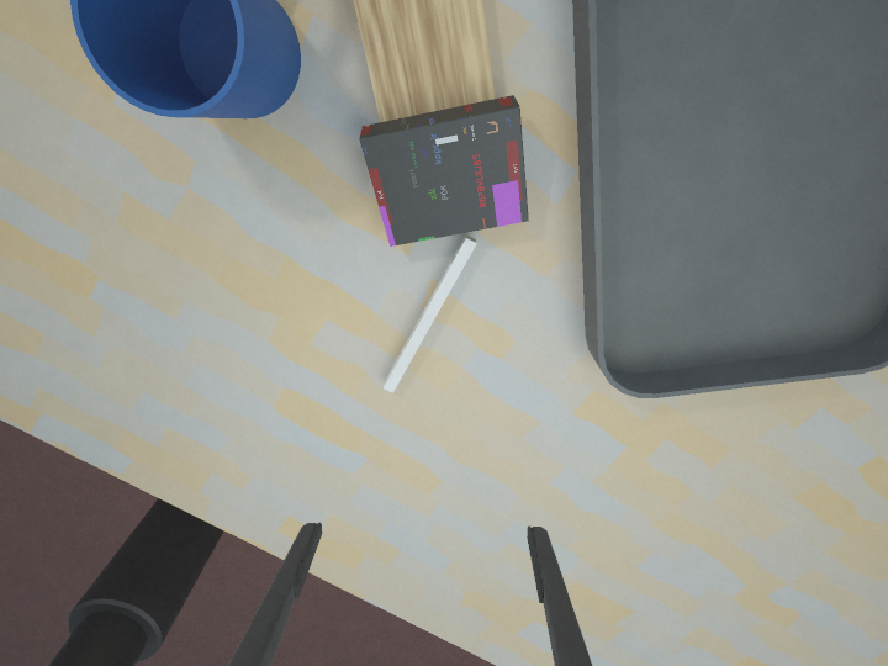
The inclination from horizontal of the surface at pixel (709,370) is 88 degrees.
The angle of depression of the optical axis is 67 degrees.
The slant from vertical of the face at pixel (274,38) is 0 degrees.
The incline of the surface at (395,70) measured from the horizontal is 0 degrees.
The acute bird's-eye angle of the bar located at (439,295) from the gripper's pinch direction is 62 degrees.
